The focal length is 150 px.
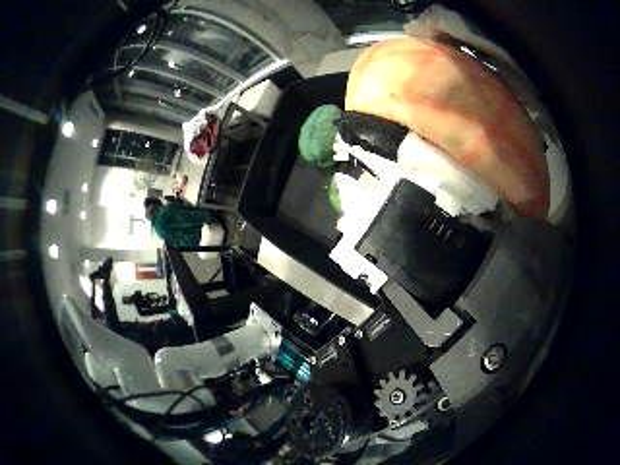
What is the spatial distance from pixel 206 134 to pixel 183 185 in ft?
2.536

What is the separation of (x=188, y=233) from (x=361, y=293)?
2.063 m

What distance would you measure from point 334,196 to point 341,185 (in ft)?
0.101

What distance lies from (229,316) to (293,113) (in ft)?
2.536

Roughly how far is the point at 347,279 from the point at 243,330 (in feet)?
1.151

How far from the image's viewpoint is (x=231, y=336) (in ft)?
1.017

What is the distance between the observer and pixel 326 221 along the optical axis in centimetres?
35.8

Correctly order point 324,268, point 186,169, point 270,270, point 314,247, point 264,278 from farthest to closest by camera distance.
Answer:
point 186,169, point 264,278, point 270,270, point 314,247, point 324,268

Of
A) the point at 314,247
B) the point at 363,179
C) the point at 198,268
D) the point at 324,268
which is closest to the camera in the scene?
the point at 324,268

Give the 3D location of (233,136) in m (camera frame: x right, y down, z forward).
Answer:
(-1.285, -1.597, 2.070)

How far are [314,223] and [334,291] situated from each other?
0.590ft

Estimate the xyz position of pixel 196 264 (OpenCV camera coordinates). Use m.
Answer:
(-2.138, 0.677, 2.326)

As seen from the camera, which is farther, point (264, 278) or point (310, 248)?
point (264, 278)

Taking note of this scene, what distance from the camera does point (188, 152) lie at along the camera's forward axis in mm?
1028

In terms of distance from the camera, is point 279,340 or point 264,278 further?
point 264,278

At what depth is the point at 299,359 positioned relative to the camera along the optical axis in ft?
1.059

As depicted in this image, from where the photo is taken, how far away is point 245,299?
58.9 cm

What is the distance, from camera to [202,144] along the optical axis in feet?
3.163

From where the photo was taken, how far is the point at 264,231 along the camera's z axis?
11.87 inches

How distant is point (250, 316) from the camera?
1.365ft

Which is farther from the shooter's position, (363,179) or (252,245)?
(252,245)

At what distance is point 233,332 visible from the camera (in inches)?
12.93

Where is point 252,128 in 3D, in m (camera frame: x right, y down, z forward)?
(-0.792, -1.441, 1.752)
